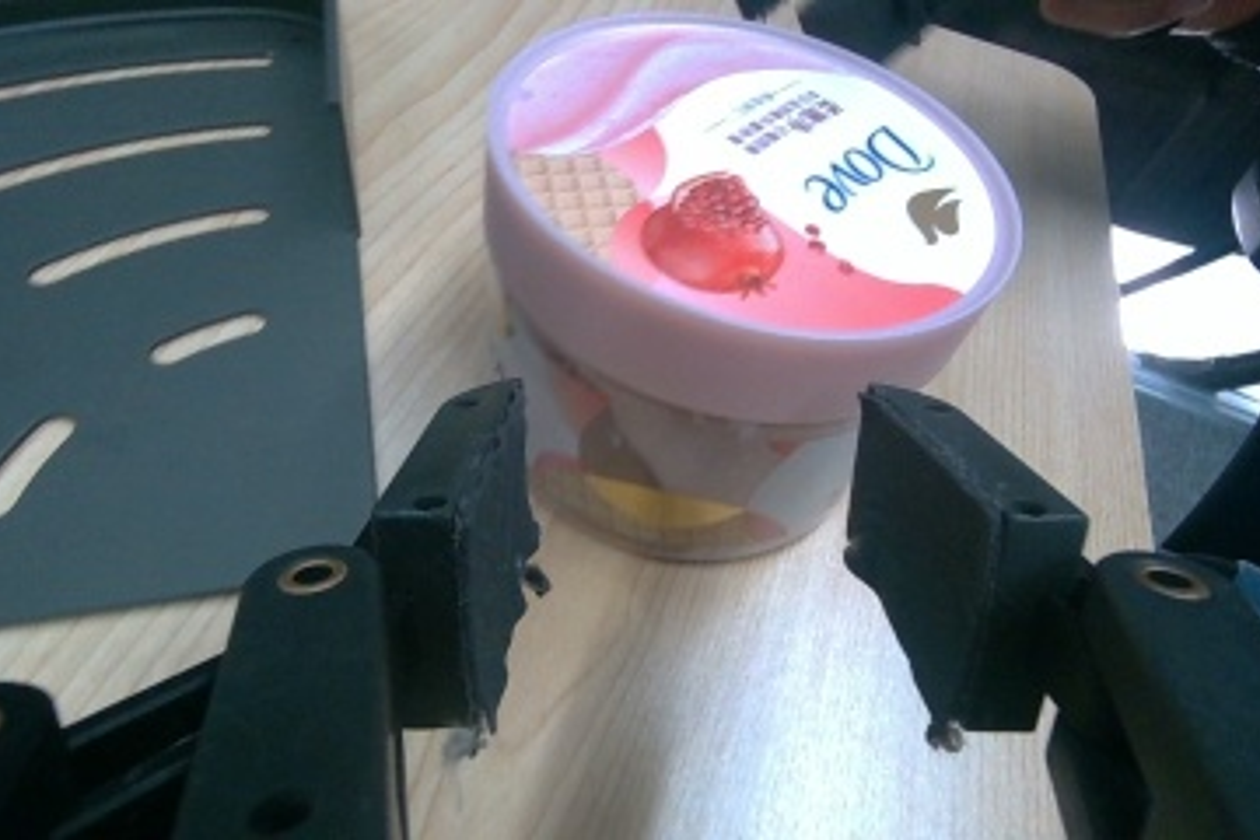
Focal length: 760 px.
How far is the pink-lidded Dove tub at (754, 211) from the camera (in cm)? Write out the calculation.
True size ~ 8.0 cm
Edges: (505, 287), (999, 287)
Apparent size = 999 - 505 = 494 px
Depth = focal length * true size / apparent size = 760 * 8.0 / 494 = 12.3 cm
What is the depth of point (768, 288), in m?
0.115
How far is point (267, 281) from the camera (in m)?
0.189
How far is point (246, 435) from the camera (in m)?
0.162
